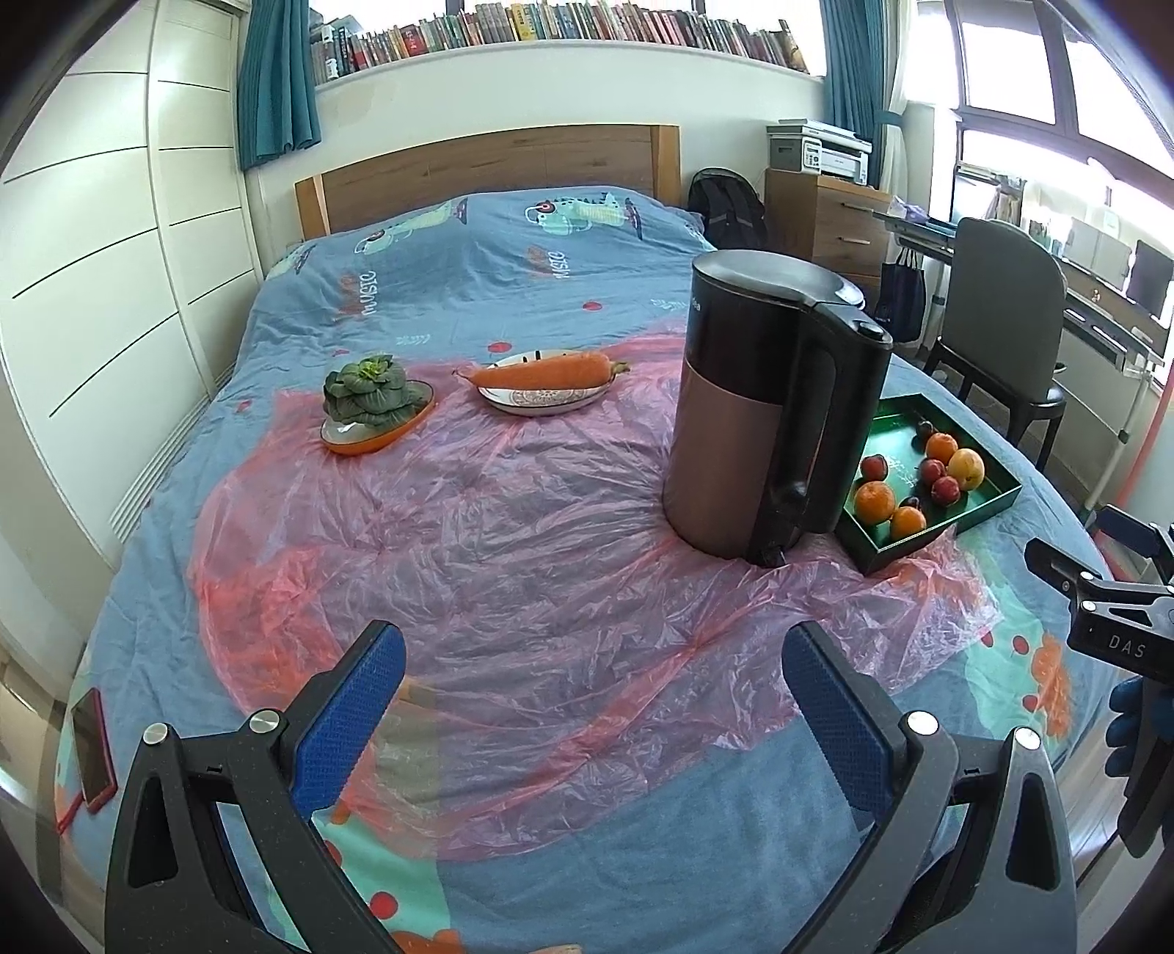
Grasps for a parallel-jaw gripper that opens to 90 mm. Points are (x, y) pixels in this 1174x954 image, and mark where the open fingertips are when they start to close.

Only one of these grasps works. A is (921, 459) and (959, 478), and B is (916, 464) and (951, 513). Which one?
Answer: B

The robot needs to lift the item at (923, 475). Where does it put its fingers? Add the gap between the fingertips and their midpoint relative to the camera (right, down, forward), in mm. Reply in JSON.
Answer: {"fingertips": [[914, 464], [953, 513]], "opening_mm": 86, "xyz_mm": [400, -9, 412]}

